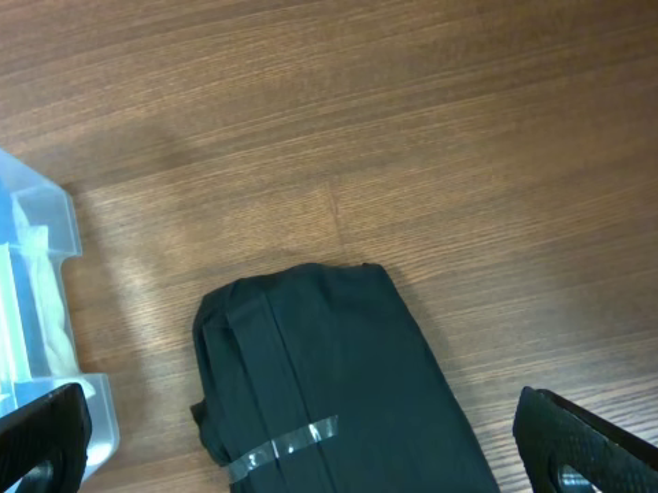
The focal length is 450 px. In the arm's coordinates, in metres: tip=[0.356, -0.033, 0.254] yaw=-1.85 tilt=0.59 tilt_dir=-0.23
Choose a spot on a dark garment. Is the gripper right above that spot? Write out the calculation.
Dark garment: pixel (311, 348)
Going straight down, the gripper lands at: (324, 343)
Error right in the picture ≈ -0.009 m
Error up in the picture ≈ -0.004 m
Picture right, in the arm's axes = (cos(yaw), sin(yaw)) = (cos(-1.85), sin(-1.85)) = (-0.276, -0.961)
Picture up, in the arm's axes = (-sin(yaw), cos(yaw)) = (0.961, -0.276)
Move = error right * picture right + error up * picture up = -0.009 * (-0.276, -0.961) + (-0.004) * (0.961, -0.276) = (-0.001, 0.010) m
New position = tip + move = (0.356, -0.033) + (-0.001, 0.010) = (0.355, -0.023) m
Distance to move = sqrt((-0.001)^2 + 0.010^2) = 0.010 m
Lined up (within 0.02 m)? 0.010 < 0.02, so yes
